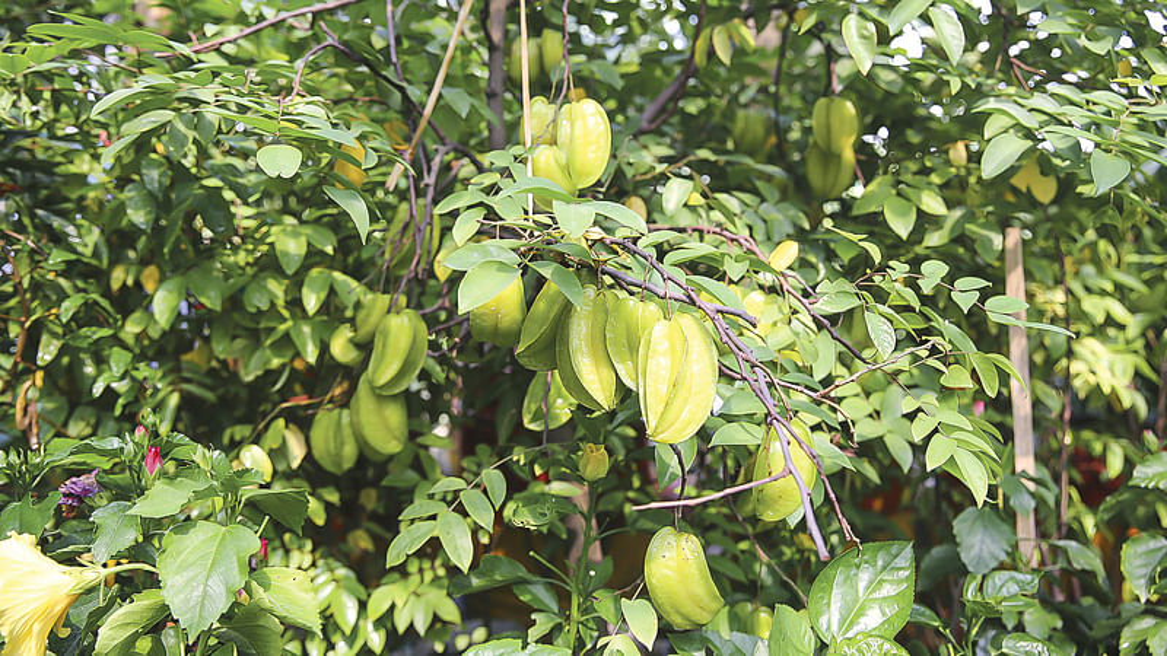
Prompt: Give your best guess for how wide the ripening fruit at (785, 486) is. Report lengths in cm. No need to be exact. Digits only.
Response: 6

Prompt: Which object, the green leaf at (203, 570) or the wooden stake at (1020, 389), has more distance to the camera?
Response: wooden stake

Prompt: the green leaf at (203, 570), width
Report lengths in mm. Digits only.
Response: 87

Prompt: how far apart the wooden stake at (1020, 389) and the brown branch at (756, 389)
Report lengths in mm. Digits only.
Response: 760

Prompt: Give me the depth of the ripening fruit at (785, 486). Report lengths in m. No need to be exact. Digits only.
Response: 1.05

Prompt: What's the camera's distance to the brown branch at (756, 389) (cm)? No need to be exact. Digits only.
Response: 98

